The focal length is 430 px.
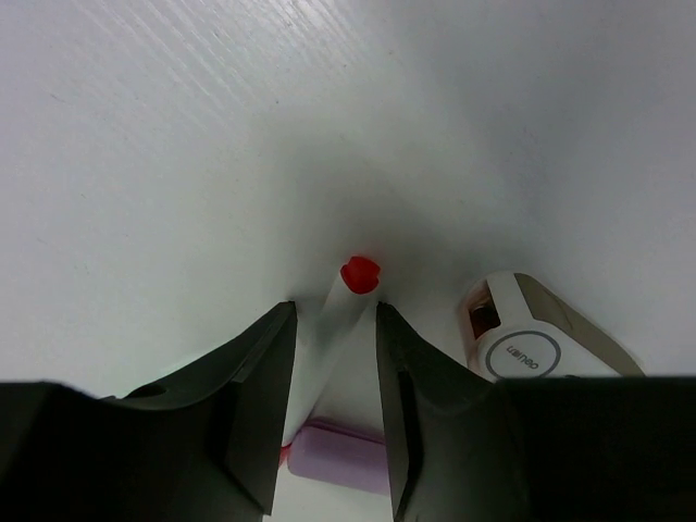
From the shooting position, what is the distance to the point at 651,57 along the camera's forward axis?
10.3 cm

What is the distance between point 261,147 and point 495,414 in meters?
0.102

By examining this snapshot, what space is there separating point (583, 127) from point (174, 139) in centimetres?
11.3

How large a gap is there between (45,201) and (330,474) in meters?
0.145

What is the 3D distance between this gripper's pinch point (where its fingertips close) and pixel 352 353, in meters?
0.020

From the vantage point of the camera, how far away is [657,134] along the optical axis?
11.2cm

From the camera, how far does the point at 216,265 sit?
0.143 metres

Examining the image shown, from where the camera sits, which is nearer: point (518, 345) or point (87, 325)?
point (518, 345)

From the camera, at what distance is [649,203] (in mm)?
122

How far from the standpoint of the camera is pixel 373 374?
0.166 m

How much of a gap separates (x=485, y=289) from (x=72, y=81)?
0.134 m

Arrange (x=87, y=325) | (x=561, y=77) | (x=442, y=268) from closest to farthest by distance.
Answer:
(x=561, y=77) < (x=442, y=268) < (x=87, y=325)

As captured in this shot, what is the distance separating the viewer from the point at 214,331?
15.9 cm

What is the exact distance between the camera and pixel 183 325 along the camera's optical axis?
15.9cm

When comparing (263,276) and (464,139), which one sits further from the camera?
(263,276)

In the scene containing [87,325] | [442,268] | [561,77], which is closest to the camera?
[561,77]

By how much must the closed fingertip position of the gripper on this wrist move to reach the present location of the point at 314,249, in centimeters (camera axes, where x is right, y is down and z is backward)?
(-0.5, -2.2, 1.2)

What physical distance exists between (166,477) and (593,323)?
5.53 inches

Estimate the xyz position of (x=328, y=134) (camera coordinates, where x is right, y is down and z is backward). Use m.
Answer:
(-0.006, -0.035, -0.118)

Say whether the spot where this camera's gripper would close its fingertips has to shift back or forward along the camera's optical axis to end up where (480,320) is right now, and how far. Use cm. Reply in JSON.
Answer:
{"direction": "back", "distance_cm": 1.8}

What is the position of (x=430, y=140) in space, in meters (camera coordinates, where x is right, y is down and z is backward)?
(0.021, -0.033, -0.117)

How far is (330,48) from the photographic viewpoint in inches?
4.19

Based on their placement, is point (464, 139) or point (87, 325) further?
point (87, 325)

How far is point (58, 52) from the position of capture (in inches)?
4.37

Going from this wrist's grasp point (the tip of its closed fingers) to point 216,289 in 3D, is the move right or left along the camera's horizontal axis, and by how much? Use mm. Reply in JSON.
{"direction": "left", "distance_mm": 41}

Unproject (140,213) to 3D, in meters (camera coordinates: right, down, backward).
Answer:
(-0.067, -0.015, -0.135)
